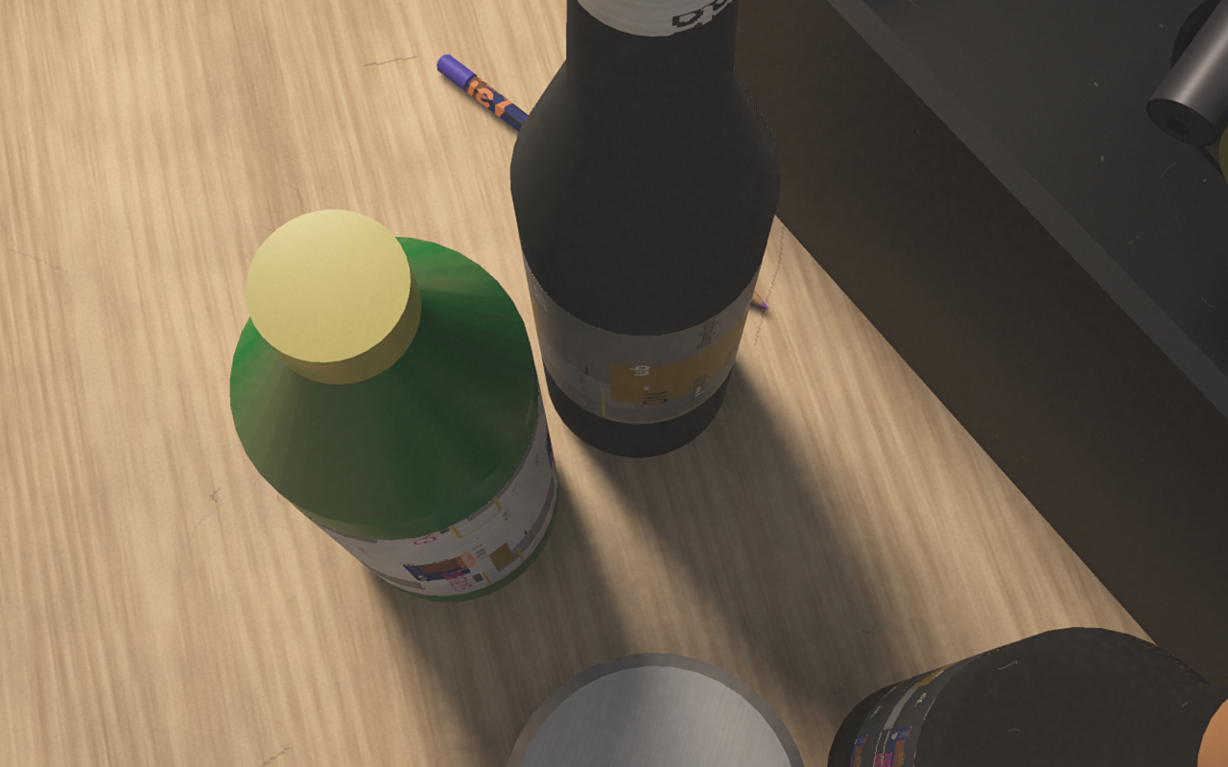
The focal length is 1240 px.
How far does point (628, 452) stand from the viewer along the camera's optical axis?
39.1 centimetres

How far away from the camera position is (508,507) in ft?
1.01

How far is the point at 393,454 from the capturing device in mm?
254

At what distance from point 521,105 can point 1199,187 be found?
0.23m

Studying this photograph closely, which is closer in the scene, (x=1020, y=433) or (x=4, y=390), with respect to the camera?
(x=1020, y=433)

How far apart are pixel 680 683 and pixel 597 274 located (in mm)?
134

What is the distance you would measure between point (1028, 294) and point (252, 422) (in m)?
0.19

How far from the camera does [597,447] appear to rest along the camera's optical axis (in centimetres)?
39.6

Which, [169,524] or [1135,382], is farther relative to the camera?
[169,524]

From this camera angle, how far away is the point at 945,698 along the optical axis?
0.25 meters

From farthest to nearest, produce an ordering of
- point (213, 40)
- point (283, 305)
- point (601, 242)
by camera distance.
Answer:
point (213, 40), point (601, 242), point (283, 305)

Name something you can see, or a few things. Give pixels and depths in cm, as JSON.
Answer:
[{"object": "bottle", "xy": [395, 405], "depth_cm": 24.7}]

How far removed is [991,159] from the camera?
0.30 m

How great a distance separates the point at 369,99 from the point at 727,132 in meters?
0.23

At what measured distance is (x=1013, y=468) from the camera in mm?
387

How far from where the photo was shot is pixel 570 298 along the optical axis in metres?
0.28

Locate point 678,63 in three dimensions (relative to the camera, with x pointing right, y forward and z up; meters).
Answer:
(0.011, 0.207, 0.053)

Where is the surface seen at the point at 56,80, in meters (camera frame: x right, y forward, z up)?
(-0.197, 0.440, 0.107)
